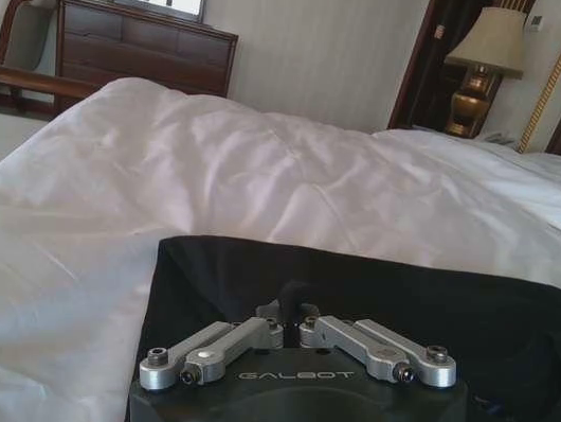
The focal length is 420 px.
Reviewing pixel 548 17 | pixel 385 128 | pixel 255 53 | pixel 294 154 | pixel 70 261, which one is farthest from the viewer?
pixel 385 128

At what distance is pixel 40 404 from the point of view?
221 mm

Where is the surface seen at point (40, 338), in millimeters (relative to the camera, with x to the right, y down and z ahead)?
(-154, 82, 259)

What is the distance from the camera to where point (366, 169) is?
102.1 centimetres

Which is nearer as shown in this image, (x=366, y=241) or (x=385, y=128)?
(x=366, y=241)

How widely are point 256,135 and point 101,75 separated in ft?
7.16

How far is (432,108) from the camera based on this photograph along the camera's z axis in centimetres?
370.8

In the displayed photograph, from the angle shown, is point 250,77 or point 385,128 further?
point 385,128

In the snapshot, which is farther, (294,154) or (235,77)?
(235,77)

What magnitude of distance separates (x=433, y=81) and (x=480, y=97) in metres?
1.22

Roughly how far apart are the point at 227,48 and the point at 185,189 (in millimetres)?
2547

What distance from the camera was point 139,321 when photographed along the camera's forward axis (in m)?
0.33

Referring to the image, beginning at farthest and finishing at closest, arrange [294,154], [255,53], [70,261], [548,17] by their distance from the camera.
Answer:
[255,53] → [548,17] → [294,154] → [70,261]

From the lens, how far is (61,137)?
625mm

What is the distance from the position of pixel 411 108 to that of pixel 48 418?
387.7 cm

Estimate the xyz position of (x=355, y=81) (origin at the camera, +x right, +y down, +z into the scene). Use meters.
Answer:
(0.646, -1.128, 3.678)

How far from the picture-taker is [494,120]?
8.749ft

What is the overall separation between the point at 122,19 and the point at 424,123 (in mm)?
2590

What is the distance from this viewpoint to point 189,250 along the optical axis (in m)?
0.39

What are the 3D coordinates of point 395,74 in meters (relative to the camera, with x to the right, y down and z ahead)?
(1.009, -1.198, 3.735)

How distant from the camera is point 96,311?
1.026 ft

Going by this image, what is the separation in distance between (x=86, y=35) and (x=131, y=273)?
2.80 meters

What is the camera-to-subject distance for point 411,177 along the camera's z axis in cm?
104.9
